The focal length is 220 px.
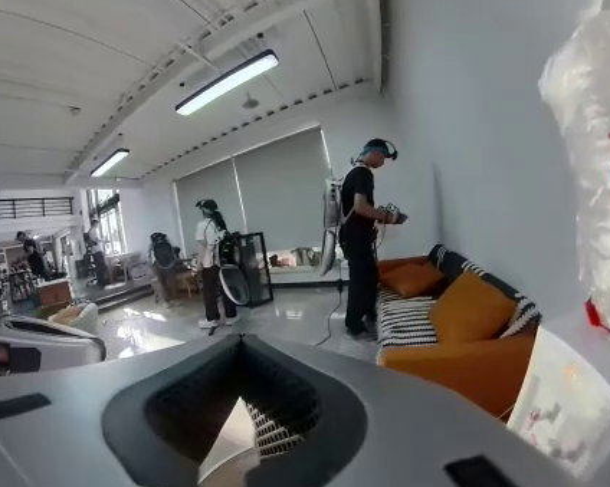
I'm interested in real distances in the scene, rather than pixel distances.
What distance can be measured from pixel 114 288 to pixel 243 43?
16.827 ft

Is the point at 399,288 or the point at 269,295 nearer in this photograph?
the point at 399,288

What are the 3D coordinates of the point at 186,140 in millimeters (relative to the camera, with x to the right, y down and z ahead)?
(-2014, -1855, 3182)

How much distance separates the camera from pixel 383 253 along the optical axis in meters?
3.098

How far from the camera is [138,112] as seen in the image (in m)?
1.703

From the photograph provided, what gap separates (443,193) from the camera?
1.833 m

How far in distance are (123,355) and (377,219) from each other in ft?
9.239

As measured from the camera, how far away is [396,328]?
1.321 m

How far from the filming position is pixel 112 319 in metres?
2.513

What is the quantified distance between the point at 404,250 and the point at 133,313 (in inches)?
169.62

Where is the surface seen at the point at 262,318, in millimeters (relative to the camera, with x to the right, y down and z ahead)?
(-499, 938, 2603)

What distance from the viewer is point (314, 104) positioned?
304.5 centimetres

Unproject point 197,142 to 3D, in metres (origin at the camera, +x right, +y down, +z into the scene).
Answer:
(-1.921, -1.903, 3.449)

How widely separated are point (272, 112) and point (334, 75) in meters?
1.166

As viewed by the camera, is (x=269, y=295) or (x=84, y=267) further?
(x=84, y=267)

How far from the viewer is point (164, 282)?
3.101 m

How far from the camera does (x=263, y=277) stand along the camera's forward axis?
3108 millimetres

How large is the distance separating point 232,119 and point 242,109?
327 mm

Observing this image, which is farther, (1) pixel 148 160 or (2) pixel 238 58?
(1) pixel 148 160

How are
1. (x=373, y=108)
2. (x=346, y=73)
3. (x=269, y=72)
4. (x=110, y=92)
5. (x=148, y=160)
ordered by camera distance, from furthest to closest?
(x=148, y=160)
(x=373, y=108)
(x=346, y=73)
(x=269, y=72)
(x=110, y=92)

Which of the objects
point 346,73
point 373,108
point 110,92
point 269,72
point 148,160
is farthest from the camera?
point 148,160

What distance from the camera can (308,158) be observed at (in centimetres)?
340.5

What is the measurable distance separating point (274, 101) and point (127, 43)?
7.005 ft
